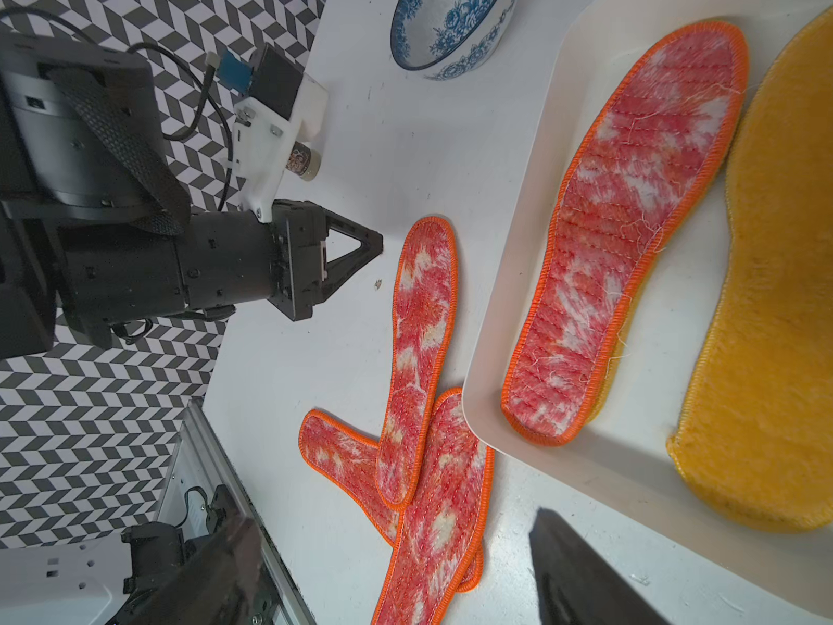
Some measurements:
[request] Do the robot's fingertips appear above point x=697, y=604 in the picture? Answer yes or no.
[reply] Yes
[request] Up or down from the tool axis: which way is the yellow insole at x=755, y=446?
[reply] Down
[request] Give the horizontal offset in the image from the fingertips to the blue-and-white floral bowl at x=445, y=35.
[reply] 7.1 cm right
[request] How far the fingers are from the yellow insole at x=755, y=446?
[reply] About 19.7 cm
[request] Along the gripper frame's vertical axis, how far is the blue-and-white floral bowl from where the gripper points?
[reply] 17.0 cm up
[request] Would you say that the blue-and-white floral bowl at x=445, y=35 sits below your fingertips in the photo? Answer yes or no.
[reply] No
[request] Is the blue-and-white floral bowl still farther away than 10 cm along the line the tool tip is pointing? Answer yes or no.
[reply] Yes
